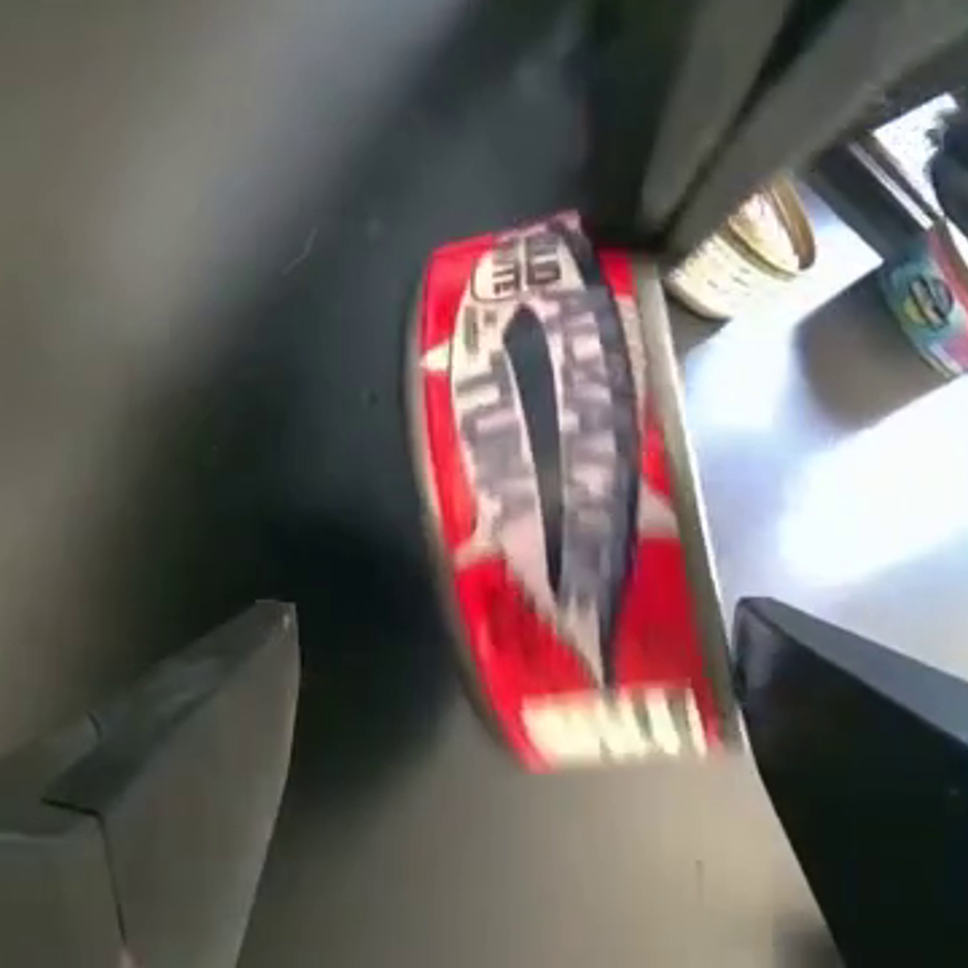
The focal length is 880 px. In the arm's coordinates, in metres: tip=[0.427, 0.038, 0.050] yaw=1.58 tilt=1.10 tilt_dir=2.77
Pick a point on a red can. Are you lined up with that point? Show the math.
Red can: at (563, 512)
Spot straight below the gripper: (531, 638)
Gap right in the image ≈ -0.008 m (measured in the arm's xy plane; from this camera angle, the point appears right of the landing spot)
Gap up in the image ≈ 0.007 m
Image right, in the arm's axes = (cos(yaw), sin(yaw)) = (cos(1.58), sin(1.58)) = (-0.009, 1.000)
Image up, in the arm's axes = (-sin(yaw), cos(yaw)) = (-1.000, -0.009)
Move = gap right × image right + gap up × image up = -0.008 × (-0.009, 1.000) + 0.007 × (-1.000, -0.009) = (-0.007, -0.008) m
Target = tip + move = (0.427, 0.038) + (-0.007, -0.008) = (0.420, 0.030) m
Length of the move = √((-0.007)² + (-0.008)²) = 0.011 m
Lined up (within 0.02 m)? 0.011 < 0.02, so yes
